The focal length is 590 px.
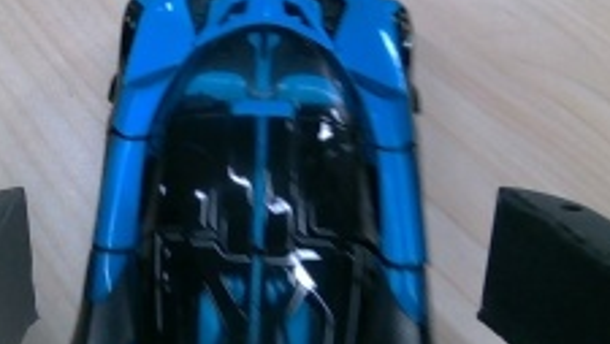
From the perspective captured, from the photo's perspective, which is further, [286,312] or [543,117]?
[543,117]

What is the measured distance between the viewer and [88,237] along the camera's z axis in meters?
0.131

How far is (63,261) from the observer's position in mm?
127

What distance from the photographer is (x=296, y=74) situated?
0.123m

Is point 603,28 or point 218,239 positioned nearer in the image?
point 218,239

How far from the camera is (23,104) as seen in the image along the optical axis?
14.7 cm

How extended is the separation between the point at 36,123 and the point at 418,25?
107 mm

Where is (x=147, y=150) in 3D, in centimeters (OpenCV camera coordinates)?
(-3.1, -0.4, 11.4)

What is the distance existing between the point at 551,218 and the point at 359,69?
0.176 feet

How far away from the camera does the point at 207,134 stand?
113 millimetres

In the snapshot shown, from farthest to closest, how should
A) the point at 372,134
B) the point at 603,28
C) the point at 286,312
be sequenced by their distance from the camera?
the point at 603,28
the point at 372,134
the point at 286,312

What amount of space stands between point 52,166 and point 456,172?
0.322ft

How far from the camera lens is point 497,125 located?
15.6 cm

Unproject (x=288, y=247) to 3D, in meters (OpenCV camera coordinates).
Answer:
(-0.003, 0.013, 0.104)

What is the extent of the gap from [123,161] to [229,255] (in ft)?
0.100

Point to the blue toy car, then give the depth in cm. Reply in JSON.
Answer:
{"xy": [256, 266], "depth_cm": 10.2}

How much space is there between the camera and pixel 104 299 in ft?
0.292

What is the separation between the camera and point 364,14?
13.8 cm
